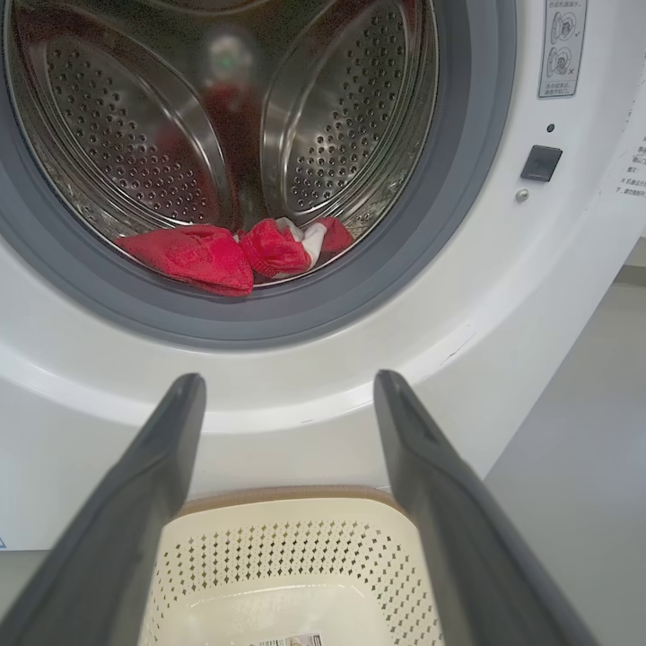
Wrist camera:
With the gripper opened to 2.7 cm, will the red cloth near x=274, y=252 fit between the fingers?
no
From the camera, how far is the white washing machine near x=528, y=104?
25.0 cm
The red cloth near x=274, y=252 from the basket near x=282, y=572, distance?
36.1 cm
